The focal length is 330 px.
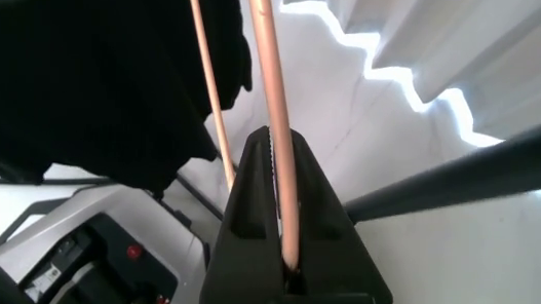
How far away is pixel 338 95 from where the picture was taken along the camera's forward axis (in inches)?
46.81

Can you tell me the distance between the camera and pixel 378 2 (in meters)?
1.06

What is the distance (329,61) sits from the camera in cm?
120.3

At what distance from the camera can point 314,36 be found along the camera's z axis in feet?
3.98

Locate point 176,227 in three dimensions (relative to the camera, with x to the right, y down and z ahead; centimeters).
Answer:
(-24.0, 19.0, 82.7)

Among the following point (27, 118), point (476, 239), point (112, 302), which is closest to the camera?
point (27, 118)

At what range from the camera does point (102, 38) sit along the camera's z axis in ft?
1.12

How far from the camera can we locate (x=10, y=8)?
249mm

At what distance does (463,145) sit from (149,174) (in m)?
1.03

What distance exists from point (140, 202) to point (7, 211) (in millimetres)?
538

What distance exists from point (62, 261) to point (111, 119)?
1.846 ft

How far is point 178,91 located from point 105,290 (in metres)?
0.59

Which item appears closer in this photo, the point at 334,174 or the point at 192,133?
the point at 192,133

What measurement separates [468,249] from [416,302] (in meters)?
0.24

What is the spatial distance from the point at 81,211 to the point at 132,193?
134 millimetres

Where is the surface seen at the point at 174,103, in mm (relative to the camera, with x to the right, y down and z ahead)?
(-152, -76, 510)

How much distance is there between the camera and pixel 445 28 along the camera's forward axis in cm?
96.2

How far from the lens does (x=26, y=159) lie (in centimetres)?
35.3

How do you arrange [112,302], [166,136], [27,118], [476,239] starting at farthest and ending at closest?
1. [476,239]
2. [112,302]
3. [166,136]
4. [27,118]

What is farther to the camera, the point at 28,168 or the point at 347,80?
the point at 347,80

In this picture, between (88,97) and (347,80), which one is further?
(347,80)

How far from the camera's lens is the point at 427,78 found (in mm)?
1149

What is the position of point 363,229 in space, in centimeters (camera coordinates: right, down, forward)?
(29.7, 24.9, 109.9)
